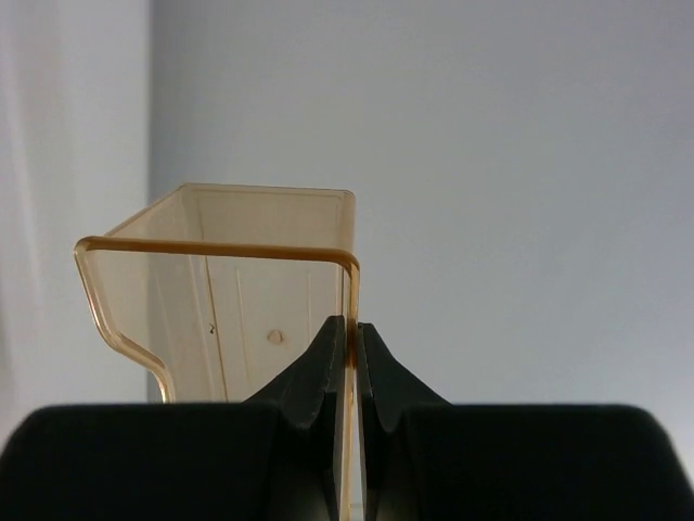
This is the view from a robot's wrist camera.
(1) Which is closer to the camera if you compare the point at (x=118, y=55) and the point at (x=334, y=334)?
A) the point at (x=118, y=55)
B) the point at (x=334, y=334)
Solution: B
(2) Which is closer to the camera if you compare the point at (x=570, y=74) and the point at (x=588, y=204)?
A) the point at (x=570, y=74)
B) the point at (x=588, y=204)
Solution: A
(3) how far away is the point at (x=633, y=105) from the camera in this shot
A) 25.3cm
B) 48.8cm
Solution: B
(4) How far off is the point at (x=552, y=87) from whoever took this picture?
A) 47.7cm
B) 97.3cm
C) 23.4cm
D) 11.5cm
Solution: A
